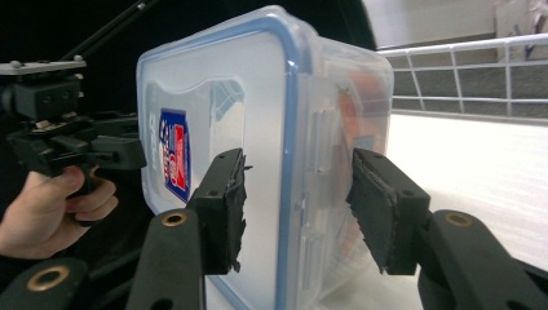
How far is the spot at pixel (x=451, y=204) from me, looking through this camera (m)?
0.34 meters

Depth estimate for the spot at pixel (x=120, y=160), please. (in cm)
22 centimeters

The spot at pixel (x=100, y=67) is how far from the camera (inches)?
40 inches

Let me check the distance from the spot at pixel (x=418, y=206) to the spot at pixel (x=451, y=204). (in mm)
332 millimeters

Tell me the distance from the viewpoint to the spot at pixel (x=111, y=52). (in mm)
1024 millimeters

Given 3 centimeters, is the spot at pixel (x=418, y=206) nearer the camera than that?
No

